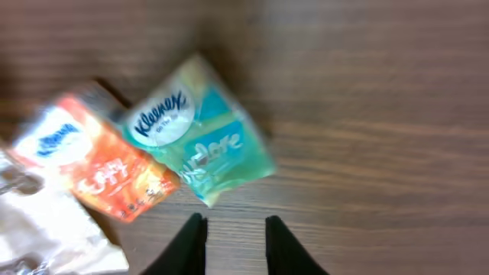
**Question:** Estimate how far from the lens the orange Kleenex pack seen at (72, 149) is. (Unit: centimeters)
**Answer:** Looks like 13.0 centimeters.

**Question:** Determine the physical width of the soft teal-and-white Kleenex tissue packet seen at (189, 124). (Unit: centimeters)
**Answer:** About 6.5 centimeters.

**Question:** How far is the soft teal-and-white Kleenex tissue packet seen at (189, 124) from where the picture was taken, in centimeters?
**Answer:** Roughly 11.8 centimeters from the viewpoint.

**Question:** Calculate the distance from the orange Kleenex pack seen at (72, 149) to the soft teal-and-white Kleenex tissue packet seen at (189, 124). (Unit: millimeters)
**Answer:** About 67 millimeters, straight-line.

